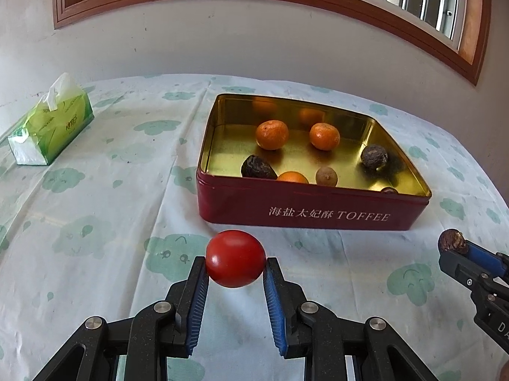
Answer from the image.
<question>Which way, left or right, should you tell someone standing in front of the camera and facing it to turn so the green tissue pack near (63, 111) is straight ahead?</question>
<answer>right</answer>
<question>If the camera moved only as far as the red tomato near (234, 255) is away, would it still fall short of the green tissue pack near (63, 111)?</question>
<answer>yes</answer>
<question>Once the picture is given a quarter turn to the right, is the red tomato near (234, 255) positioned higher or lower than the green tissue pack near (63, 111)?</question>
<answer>lower</answer>
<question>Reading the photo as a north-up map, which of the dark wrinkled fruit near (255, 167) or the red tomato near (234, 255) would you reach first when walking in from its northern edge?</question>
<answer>the dark wrinkled fruit</answer>
